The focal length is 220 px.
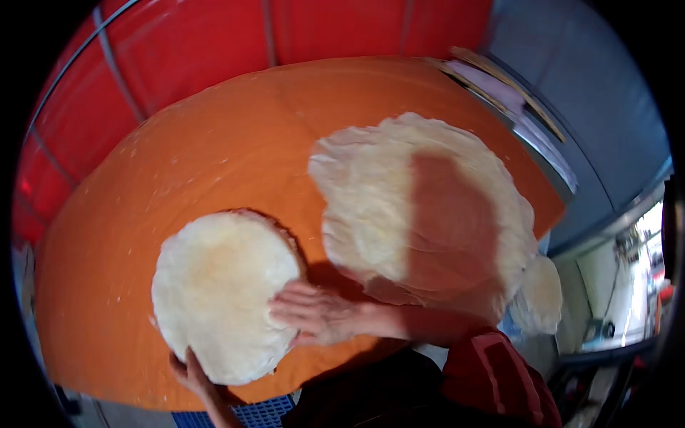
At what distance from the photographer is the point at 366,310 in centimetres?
31.7

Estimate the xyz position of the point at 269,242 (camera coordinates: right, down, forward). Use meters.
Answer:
(-0.153, 0.023, 0.421)

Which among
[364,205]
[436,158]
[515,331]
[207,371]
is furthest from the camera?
[515,331]

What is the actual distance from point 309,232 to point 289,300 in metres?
0.19

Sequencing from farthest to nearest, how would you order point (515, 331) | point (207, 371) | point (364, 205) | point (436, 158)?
point (515, 331)
point (436, 158)
point (364, 205)
point (207, 371)

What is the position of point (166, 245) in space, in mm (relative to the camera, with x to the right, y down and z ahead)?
(-438, 36, 400)

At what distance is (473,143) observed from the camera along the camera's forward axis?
2.160 ft

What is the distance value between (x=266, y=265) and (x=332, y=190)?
0.24m

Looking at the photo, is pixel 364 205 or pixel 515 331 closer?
pixel 364 205

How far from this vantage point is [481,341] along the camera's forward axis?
22.2 centimetres

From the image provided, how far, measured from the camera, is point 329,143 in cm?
60.1

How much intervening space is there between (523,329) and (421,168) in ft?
3.19

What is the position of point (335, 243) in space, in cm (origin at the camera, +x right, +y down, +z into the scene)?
(-2.3, 2.7, 46.8)

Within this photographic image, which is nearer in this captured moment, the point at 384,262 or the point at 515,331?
the point at 384,262

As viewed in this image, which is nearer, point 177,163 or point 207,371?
point 207,371

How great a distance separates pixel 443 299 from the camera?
1.375 ft

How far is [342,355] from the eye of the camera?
0.36 meters

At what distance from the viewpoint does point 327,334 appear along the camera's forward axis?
288 mm

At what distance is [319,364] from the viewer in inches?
14.00

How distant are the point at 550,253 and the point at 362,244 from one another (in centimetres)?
302.3

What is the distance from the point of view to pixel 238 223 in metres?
0.43

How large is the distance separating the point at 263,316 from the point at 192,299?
17.2cm

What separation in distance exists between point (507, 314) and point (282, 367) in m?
1.10
